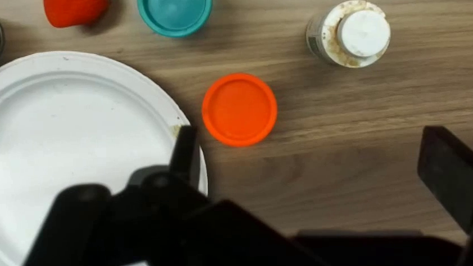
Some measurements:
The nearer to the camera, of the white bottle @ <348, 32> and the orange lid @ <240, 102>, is the white bottle.
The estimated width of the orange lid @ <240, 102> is 5.1 centimetres.
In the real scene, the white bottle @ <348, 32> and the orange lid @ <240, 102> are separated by 8.9 centimetres, point to point.
